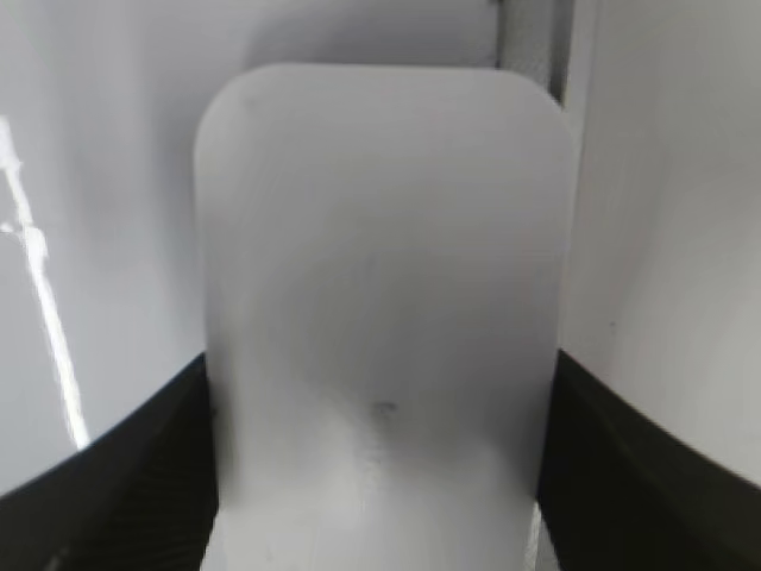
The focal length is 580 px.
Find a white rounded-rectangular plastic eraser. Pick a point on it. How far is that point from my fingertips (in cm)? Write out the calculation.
Where the fingertips would meet: at (377, 386), depth: about 12.1 cm
White rounded-rectangular plastic eraser: at (384, 207), depth: about 9.3 cm
Ahead = object depth - fingertip depth = 9.3 - 12.1 = -2.8 cm
Right of the fingertips: about 0.1 cm
Down from the fingertips: about -3.4 cm
Total distance = sqrt(ahead^2 + right^2 + down^2) = sqrt((-2.8)^2 + 0.1^2 + (-3.4)^2) = 4.4 cm
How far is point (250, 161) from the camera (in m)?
0.09
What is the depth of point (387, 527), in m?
0.11
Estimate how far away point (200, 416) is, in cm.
9.5
